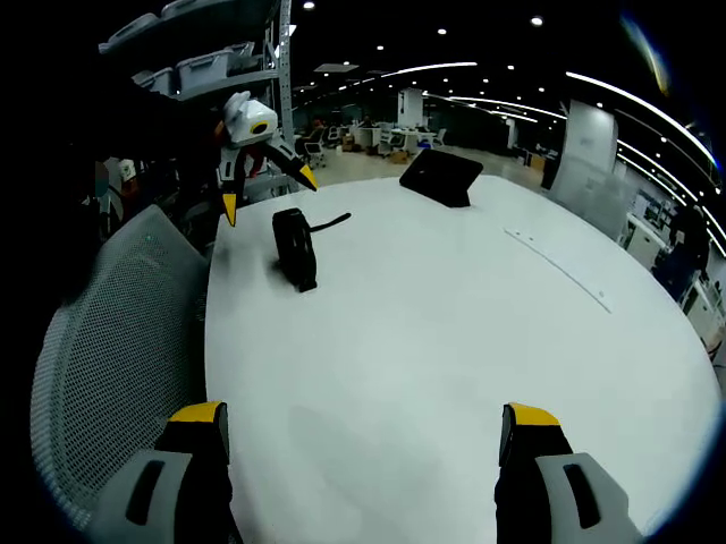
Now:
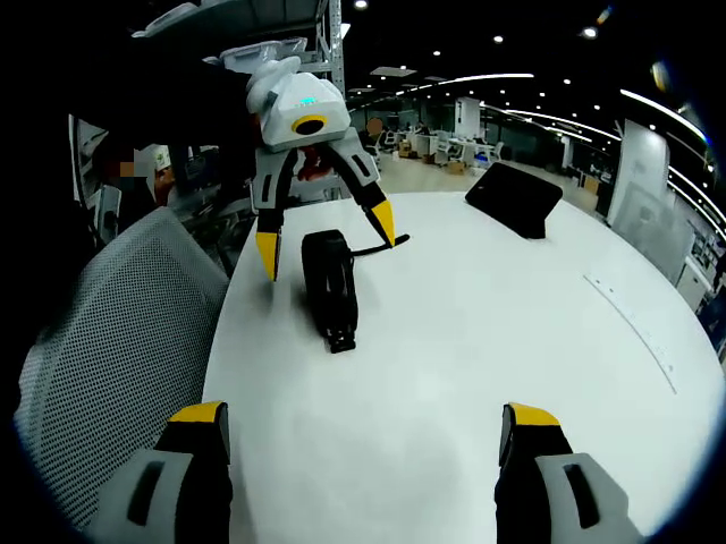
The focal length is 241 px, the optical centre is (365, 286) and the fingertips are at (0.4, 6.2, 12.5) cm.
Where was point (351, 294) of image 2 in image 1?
[310, 251]
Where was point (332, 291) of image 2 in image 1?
[297, 245]
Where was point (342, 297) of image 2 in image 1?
[304, 250]
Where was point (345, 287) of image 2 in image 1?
[305, 244]
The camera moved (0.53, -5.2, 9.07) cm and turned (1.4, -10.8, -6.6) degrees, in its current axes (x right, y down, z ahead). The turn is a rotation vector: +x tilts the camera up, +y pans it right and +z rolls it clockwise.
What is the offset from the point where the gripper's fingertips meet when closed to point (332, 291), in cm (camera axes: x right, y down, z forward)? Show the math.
Same point in image 1: (297, 245)
Lens distortion: small
Corrected for the turn = (297, 245) rotated by (-1.4, 10.8, 6.6) degrees = (349, 248)
Parallax in y = 248 − 291 = -43 px
Pixels from centre = 248 − 286 = -38 px
Depth = (focal length × move down − pixels from centre × move ahead) ÷ parallax = (241 × (-5.2) − (-38) × 9.07) ÷ (-43) = (-1253.2 − (-344.66)) ÷ (-43) = -908.54 ÷ (-43) = 21.1 cm
Right of the camera = (x − centre x) × depth ÷ focal length = (332 − 365) × 21.1 ÷ 241 = -2.9 cm
Down from the camera = (y − centre y) × depth ÷ focal length = (291 − 286) × 21.1 ÷ 241 = 0.4 cm
Offset = (right, down, depth) − fingertips = (-2.9, 0.4, 21.1) − (0.4, 6.2, 12.5) = (-3.3, -5.8, 8.6) cm
Between the fingers? no
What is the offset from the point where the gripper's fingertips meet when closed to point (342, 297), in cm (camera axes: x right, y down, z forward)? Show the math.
Same point in image 1: (304, 250)
Lens distortion: small
Corrected for the turn = (304, 250) rotated by (-1.4, 10.8, 6.6) degrees = (355, 253)
Parallax in y = 253 − 297 = -44 px
Pixels from centre = 253 − 286 = -33 px
Depth = (focal length × move down − pixels from centre × move ahead) ÷ parallax = (241 × (-5.2) − (-33) × 9.07) ÷ (-44) = (-1253.2 − (-299.31)) ÷ (-44) = -953.89 ÷ (-44) = 21.7 cm
Right of the camera = (x − centre x) × depth ÷ focal length = (342 − 365) × 21.7 ÷ 241 = -2.1 cm
Down from the camera = (y − centre y) × depth ÷ focal length = (297 − 286) × 21.7 ÷ 241 = 1.0 cm
Offset = (right, down, depth) − fingertips = (-2.1, 1.0, 21.7) − (0.4, 6.2, 12.5) = (-2.5, -5.2, 9.2) cm
Between the fingers? no
